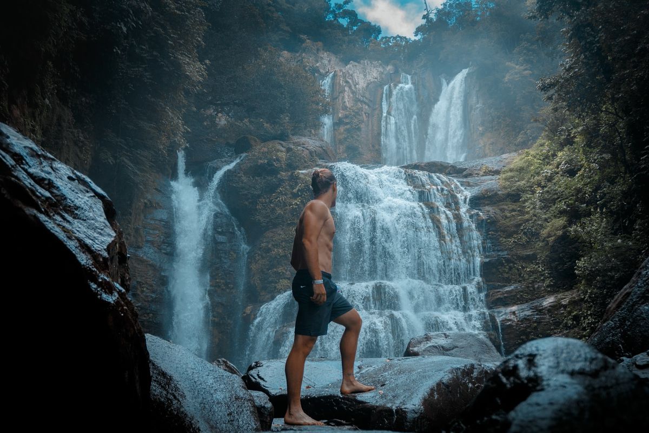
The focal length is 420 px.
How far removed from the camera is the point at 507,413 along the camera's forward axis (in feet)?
4.59

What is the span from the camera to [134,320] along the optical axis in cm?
209

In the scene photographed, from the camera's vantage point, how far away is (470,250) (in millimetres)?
13703

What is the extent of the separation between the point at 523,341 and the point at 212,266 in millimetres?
11287

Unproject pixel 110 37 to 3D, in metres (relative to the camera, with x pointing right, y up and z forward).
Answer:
(-5.68, 4.75, 11.09)

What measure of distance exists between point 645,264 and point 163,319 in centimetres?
1415

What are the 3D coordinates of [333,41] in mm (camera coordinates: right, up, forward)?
(740, 13684, 32750)

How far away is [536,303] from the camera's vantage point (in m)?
10.3

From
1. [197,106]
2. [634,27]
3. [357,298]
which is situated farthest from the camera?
[197,106]

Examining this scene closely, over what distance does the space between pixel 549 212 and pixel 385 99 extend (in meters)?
20.7

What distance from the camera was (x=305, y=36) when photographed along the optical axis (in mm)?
31172

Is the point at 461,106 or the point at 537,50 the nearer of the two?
the point at 537,50

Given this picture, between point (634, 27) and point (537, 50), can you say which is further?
point (537, 50)

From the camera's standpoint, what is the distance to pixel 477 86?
26.7m

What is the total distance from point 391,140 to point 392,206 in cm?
1540

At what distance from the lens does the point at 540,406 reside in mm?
1234

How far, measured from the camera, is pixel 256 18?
21.0 m

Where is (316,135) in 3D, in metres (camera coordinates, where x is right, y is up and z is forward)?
(-0.48, 5.00, 25.70)

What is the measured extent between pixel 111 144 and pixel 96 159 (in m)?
0.66

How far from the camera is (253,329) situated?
46.2 ft

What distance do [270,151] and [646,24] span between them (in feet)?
45.3

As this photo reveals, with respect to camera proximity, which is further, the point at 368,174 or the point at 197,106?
the point at 197,106

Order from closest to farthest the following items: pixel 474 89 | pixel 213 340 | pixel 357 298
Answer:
pixel 357 298 → pixel 213 340 → pixel 474 89
